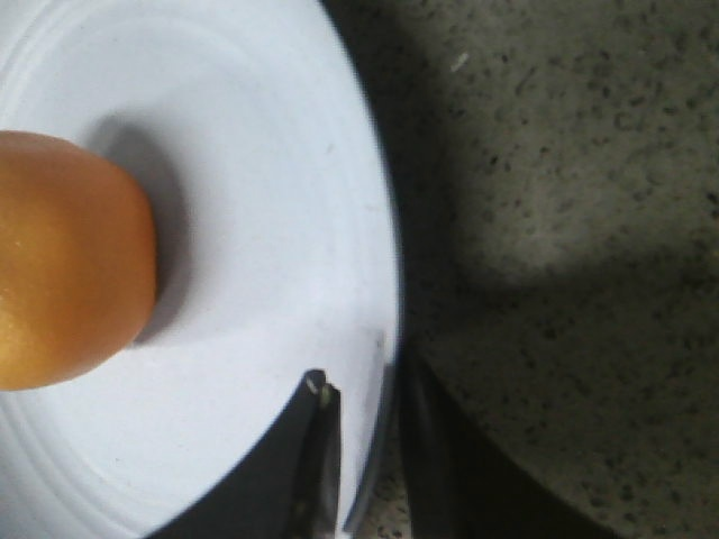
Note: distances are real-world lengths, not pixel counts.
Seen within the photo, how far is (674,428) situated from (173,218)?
14.2 centimetres

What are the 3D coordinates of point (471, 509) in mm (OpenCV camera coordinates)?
(14, 30, 66)

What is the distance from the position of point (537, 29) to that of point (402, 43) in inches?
1.29

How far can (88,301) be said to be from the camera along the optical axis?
0.139 m

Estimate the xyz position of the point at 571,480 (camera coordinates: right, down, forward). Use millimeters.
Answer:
(48, 50, 126)

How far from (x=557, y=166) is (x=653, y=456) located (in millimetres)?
65

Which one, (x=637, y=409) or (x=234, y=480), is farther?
(x=637, y=409)

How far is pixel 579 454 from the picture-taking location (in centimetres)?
12.4

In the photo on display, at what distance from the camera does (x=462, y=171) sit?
0.440 ft

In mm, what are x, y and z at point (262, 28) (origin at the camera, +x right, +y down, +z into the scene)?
(-25, -60, 146)

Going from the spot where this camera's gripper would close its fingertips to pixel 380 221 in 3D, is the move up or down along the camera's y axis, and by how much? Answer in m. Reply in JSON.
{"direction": "up", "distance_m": 0.040}

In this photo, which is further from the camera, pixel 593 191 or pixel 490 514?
pixel 593 191

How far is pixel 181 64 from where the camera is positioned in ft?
0.541

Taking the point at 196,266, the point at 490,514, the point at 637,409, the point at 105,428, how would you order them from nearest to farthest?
the point at 490,514, the point at 637,409, the point at 196,266, the point at 105,428

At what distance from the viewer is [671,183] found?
0.369ft

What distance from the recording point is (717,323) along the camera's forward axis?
0.110 metres

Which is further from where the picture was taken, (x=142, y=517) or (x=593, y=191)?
(x=142, y=517)

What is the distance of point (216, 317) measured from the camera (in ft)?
0.545

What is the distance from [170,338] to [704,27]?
0.525ft

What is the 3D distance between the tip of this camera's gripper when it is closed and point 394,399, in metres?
0.018

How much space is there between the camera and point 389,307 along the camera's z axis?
5.27 inches

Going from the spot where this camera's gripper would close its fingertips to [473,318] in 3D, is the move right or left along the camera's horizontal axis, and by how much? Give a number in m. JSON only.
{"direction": "right", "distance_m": 0.026}

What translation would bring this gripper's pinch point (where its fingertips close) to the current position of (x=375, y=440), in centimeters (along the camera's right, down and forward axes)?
(0.2, 1.3, 2.0)

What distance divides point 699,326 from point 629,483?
37 millimetres

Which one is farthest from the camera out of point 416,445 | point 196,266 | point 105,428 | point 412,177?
point 105,428

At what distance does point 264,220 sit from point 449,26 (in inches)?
2.73

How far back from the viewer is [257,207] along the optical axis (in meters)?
0.156
